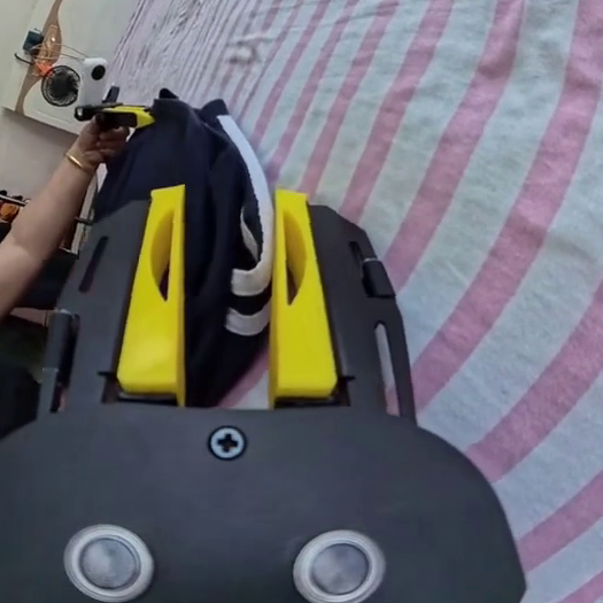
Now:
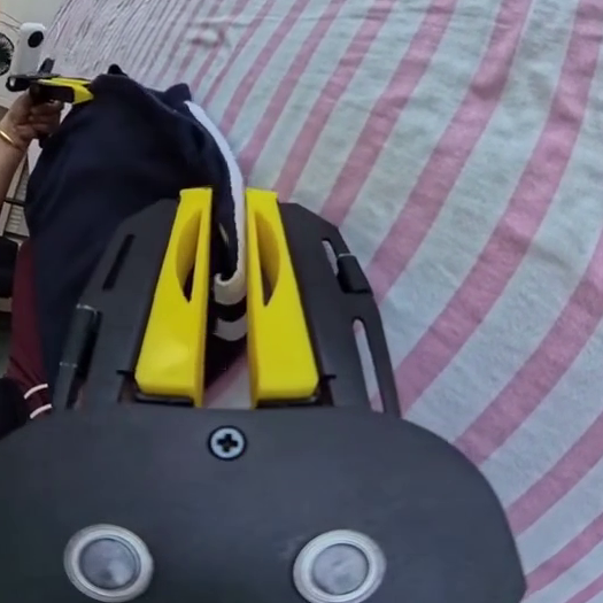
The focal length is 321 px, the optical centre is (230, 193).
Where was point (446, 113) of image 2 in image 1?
[452, 99]
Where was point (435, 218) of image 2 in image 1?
[445, 213]
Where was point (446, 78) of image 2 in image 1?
[451, 63]
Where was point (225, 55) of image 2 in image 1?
[257, 70]
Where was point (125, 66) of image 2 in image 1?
[176, 88]
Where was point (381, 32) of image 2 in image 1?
[389, 26]
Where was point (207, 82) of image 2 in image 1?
[242, 97]
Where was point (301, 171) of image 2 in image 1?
[321, 175]
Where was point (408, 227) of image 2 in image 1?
[417, 225]
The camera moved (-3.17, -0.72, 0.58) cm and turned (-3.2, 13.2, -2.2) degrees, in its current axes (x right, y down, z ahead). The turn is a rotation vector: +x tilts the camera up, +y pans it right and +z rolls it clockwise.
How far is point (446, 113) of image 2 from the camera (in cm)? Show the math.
Same point in image 1: (452, 99)
Lens distortion: too large to triangulate
Estimated depth ≈ 12.9 cm
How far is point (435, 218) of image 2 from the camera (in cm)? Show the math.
Same point in image 1: (445, 213)
Lens distortion: too large to triangulate
Estimated depth ≈ 12.3 cm
